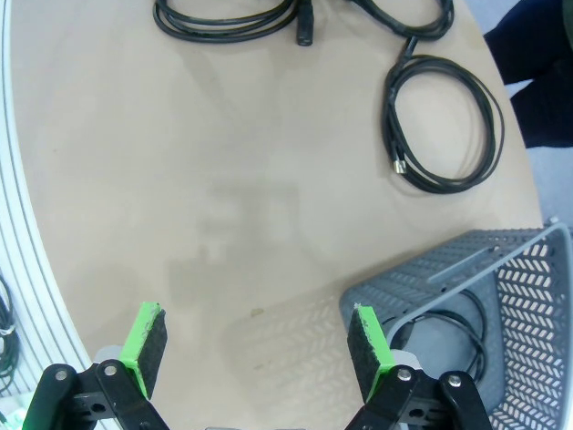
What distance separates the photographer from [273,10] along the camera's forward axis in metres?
0.299

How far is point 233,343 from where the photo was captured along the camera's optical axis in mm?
306

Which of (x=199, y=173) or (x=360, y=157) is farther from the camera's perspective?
(x=360, y=157)

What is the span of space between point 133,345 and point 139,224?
21.6cm

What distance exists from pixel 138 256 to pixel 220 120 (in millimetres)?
152

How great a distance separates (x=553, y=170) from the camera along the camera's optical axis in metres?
1.431

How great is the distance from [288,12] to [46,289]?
0.501m

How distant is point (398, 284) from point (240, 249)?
0.149 m

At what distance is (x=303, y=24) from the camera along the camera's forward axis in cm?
29.5

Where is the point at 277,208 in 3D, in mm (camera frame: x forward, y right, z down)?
(312, -9, -6)

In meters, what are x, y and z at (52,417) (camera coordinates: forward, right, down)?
(0.060, -0.062, 0.054)

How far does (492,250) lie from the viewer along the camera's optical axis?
256mm

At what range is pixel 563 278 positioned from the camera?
24.4 cm

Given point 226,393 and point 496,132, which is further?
point 496,132

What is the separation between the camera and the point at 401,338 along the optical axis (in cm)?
32.8

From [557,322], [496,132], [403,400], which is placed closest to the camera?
[403,400]

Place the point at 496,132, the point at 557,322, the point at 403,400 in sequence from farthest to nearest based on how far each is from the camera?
1. the point at 496,132
2. the point at 557,322
3. the point at 403,400

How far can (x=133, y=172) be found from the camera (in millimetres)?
290

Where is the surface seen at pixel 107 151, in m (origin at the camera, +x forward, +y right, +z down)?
(0.286, -0.174, -0.062)

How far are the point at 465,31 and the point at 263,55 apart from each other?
0.916 feet

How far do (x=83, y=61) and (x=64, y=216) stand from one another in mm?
165

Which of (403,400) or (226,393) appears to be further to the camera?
(226,393)

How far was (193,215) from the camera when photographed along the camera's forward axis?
0.984 ft
